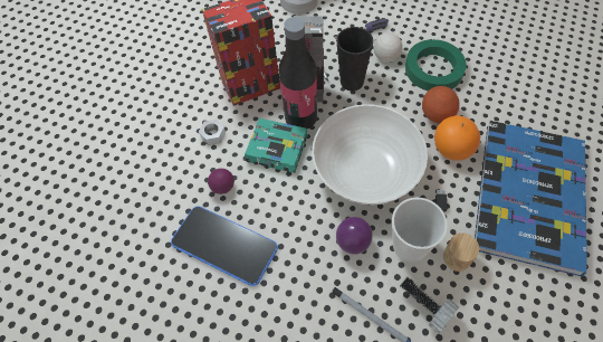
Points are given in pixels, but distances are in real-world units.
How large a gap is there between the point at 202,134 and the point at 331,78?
26.7 centimetres

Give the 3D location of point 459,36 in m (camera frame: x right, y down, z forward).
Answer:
(0.327, -0.279, 0.999)

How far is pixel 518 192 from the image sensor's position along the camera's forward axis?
80.1 centimetres

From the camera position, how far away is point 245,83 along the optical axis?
89.4cm

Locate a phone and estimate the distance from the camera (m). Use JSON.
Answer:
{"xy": [225, 245], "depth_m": 0.793}

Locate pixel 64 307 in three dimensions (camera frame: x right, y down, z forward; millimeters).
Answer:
(-345, 199, 767)

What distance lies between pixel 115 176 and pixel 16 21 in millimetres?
461

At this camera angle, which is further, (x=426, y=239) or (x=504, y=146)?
(x=504, y=146)

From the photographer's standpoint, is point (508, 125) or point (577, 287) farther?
point (508, 125)

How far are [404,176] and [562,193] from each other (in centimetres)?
26.0

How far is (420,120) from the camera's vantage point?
0.90 m

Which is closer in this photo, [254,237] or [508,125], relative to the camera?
[254,237]

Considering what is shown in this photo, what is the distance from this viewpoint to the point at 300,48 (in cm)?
74.0

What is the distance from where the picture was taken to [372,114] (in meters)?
0.86

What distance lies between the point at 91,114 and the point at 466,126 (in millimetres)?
670

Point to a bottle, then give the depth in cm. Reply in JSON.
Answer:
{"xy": [298, 77], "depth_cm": 77.6}

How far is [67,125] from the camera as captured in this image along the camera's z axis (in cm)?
92.7

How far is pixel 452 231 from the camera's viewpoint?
0.79m

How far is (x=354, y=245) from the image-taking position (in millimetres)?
743

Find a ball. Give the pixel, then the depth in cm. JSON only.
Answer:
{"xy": [220, 181], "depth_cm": 81.2}
